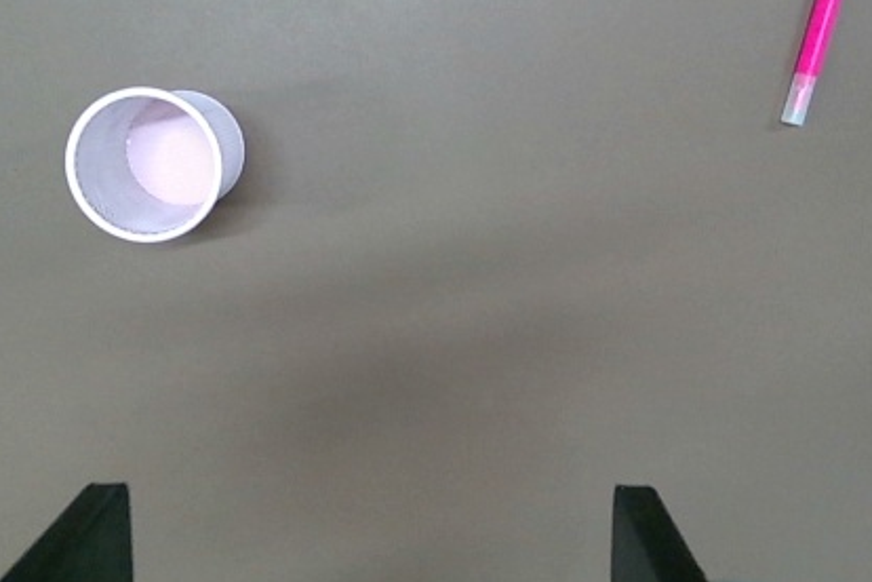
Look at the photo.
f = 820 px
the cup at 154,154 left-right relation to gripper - Left.
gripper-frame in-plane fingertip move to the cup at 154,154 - 0.174 m left, 0.055 m up.
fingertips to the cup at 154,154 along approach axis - 0.395 m.
